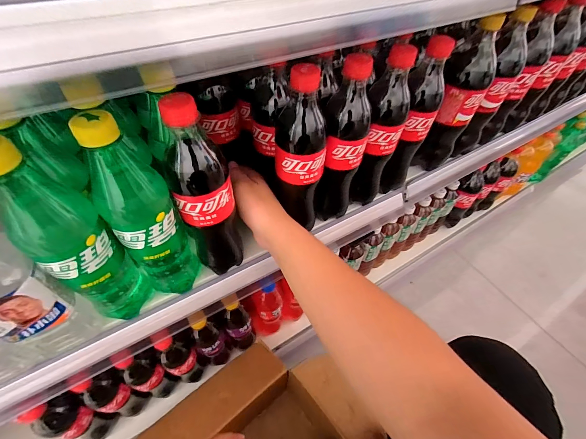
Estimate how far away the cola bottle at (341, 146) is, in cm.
38.3
